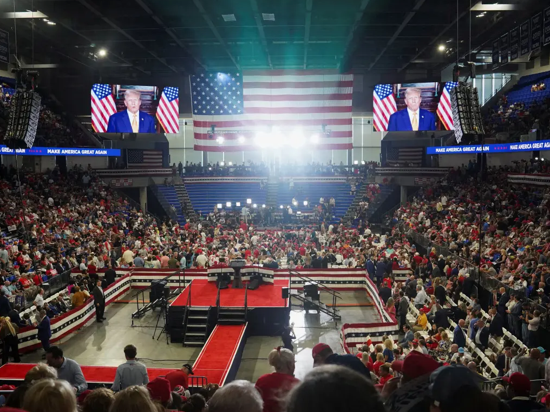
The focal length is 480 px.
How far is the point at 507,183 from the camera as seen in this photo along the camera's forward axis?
2357cm

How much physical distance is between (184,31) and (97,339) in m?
15.7

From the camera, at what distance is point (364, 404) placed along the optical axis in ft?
4.57

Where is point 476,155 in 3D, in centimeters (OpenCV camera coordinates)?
(1319, -328, 3136)

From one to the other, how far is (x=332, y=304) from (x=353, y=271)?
2.45 metres

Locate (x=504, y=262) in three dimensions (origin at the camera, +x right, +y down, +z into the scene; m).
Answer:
(7.40, 1.82, 15.46)

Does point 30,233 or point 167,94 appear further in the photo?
point 167,94

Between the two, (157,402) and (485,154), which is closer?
(157,402)

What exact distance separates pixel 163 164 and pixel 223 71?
32.3ft

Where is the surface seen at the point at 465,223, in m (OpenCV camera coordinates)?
(8.49, 0.76, 21.45)

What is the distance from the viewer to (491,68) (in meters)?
30.6

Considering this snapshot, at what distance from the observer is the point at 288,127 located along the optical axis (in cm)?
3243

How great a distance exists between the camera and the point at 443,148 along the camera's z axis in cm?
2896

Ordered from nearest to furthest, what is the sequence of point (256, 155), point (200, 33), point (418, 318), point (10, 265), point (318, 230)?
point (418, 318)
point (10, 265)
point (200, 33)
point (318, 230)
point (256, 155)

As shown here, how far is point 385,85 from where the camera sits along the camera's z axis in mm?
28856

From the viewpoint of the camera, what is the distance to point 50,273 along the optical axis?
16973 millimetres

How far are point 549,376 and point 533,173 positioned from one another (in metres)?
22.0

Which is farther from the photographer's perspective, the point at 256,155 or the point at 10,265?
the point at 256,155

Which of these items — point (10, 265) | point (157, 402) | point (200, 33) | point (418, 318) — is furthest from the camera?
point (200, 33)

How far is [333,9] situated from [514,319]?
14181 millimetres

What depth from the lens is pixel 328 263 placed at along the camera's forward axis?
2067cm

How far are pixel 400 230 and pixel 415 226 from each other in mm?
1297

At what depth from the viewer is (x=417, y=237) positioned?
23.1m
